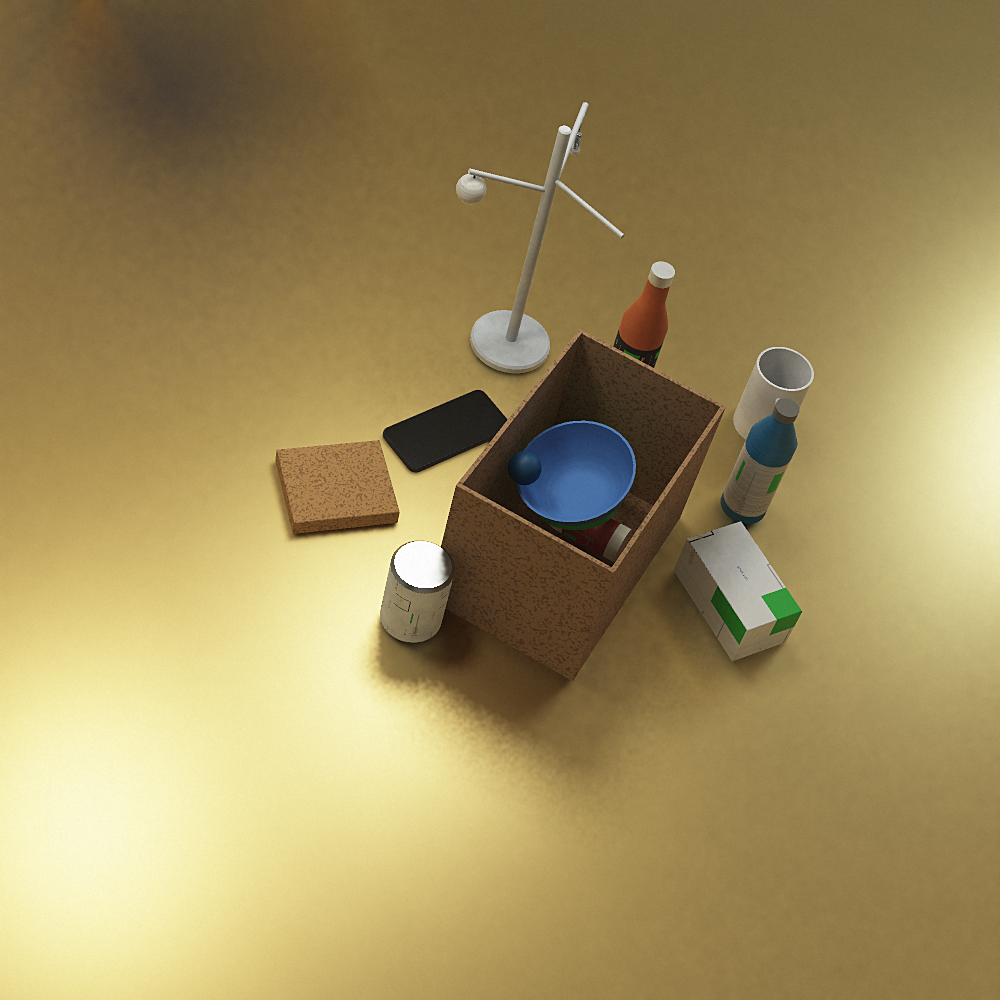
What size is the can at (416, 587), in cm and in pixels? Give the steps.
Actual size: about 12.5 cm
Endpoints: (404, 641), (428, 542)
Apparent size = sqrt((428 - 404)^2 + (641 - 542)^2) = 102 px
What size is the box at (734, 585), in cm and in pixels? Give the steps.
Actual size: about 16.1 cm
Endpoints: (701, 534), (773, 646)
Apparent size = sqrt((773 - 701)^2 + (646 - 534)^2) = 133 px
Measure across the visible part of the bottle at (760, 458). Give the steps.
Actual size: about 5.9 cm
Endpoints: (742, 450), (785, 470)
Apparent size = sqrt((785 - 742)^2 + (470 - 450)^2) = 47 px
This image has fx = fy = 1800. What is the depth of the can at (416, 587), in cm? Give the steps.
Distance = focal length * actual size / apparent size = 1800 * 12.5 / 102 = 220.6 cm
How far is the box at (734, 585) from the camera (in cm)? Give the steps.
Distance = focal length * actual size / apparent size = 1800 * 16.1 / 133 = 217.9 cm
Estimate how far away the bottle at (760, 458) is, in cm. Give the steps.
Distance = focal length * actual size / apparent size = 1800 * 5.9 / 47 = 226.0 cm
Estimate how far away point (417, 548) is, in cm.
205.7
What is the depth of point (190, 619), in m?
2.076
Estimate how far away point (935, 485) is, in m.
2.409
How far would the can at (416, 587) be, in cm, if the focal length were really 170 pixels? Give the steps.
Distance = focal length * actual size / apparent size = 170 * 12.5 / 102 = 20.8 cm
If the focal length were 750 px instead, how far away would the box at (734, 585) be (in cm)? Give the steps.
Distance = focal length * actual size / apparent size = 750 * 16.1 / 133 = 90.8 cm
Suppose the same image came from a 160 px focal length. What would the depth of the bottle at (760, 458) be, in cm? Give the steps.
Distance = focal length * actual size / apparent size = 160 * 5.9 / 47 = 20.1 cm
